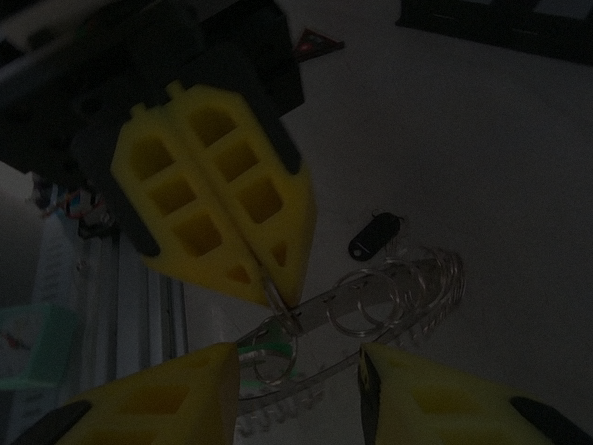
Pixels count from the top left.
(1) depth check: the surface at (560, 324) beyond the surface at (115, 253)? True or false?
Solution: False
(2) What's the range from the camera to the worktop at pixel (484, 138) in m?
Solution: 0.321 m
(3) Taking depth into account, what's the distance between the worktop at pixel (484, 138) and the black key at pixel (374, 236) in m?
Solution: 0.136 m
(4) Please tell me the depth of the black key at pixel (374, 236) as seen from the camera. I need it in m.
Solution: 0.292 m
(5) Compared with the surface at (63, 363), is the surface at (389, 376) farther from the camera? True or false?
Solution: False
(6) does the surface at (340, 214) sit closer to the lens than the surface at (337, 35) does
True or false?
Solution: True
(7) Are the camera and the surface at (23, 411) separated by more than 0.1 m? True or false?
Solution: True
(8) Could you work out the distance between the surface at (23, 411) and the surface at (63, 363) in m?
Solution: 0.047 m
